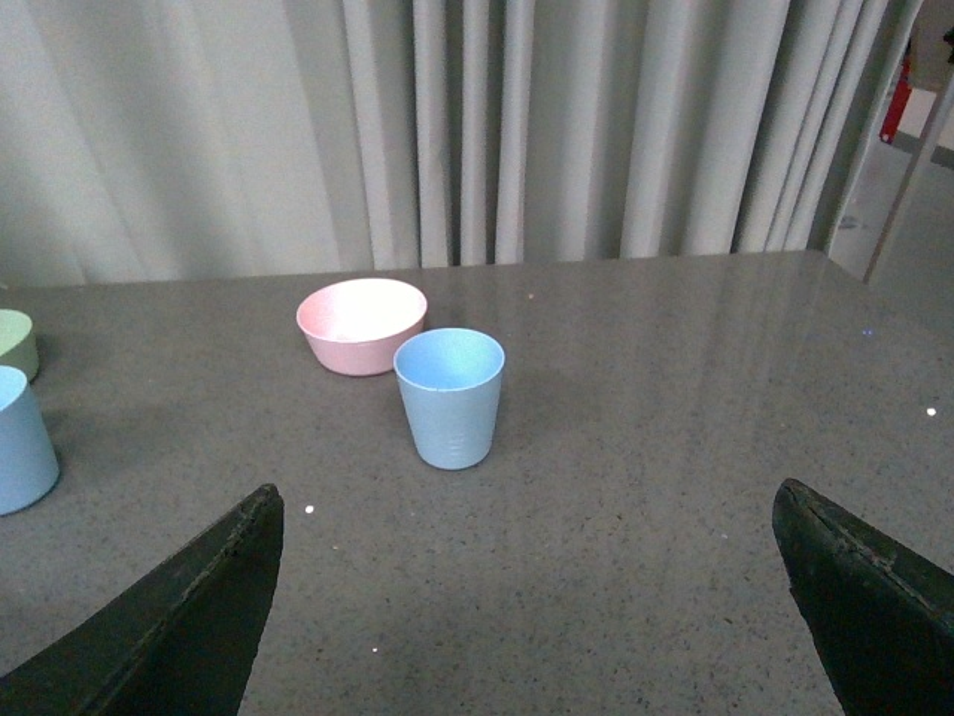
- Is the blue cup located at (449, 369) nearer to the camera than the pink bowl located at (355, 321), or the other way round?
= blue cup
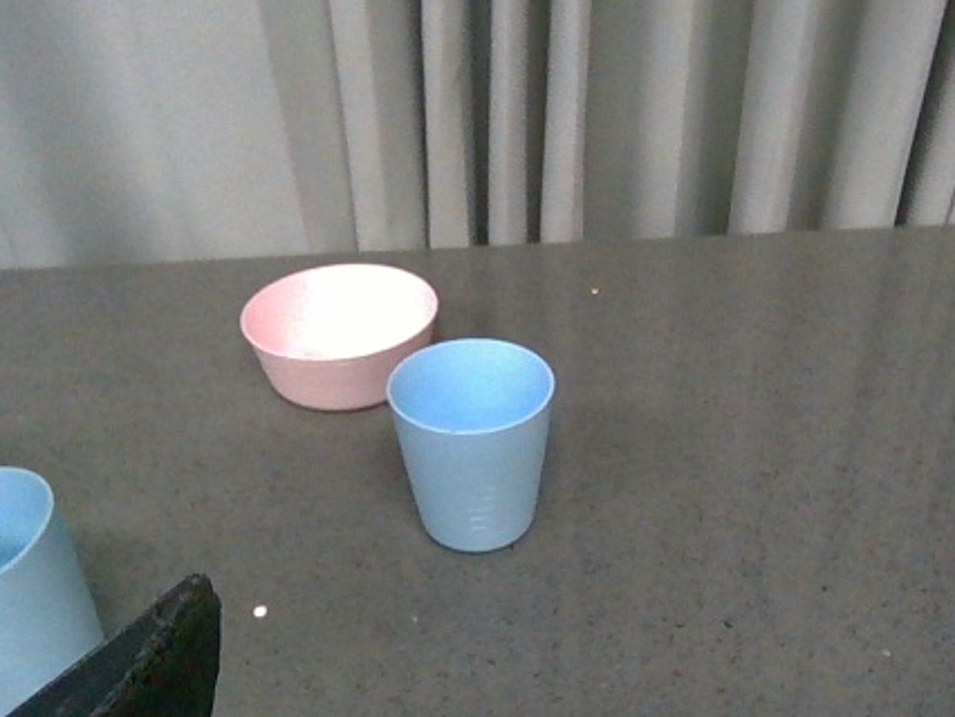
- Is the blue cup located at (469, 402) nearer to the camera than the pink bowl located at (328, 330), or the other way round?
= blue cup
